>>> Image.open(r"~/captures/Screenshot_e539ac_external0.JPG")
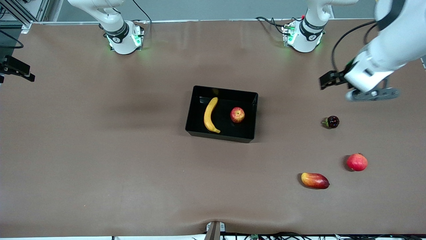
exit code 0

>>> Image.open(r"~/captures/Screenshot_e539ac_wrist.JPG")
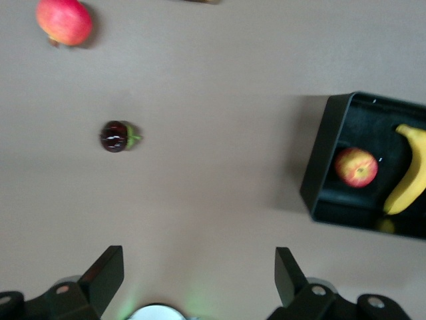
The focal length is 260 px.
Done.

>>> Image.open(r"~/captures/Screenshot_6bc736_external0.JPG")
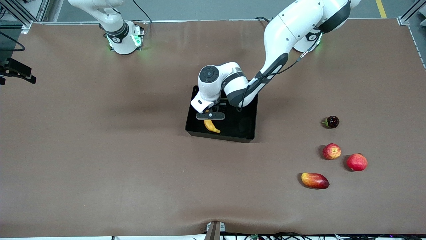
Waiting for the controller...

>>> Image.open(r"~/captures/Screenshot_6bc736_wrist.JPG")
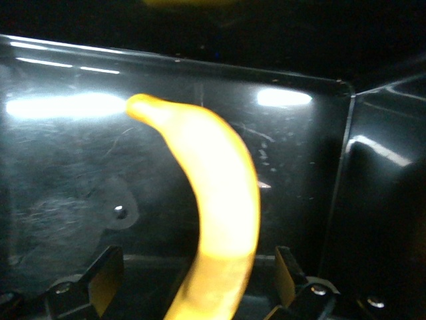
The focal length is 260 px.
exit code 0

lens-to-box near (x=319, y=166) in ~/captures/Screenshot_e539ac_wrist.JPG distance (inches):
19.1
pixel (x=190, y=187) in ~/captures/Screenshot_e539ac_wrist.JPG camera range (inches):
22.5
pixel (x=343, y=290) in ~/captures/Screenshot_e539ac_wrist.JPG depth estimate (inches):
25.8
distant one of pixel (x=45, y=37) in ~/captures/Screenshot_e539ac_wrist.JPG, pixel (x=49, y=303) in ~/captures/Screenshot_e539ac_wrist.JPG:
pixel (x=45, y=37) in ~/captures/Screenshot_e539ac_wrist.JPG
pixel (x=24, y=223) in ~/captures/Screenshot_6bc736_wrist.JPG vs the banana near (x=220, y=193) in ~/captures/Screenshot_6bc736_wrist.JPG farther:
pixel (x=24, y=223) in ~/captures/Screenshot_6bc736_wrist.JPG
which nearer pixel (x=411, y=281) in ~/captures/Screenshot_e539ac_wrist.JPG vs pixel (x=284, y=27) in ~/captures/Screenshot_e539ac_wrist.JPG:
pixel (x=284, y=27) in ~/captures/Screenshot_e539ac_wrist.JPG
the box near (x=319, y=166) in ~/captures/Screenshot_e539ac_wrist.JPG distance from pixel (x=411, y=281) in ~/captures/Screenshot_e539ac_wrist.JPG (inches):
17.6
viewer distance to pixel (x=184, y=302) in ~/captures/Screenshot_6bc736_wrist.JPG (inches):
5.8
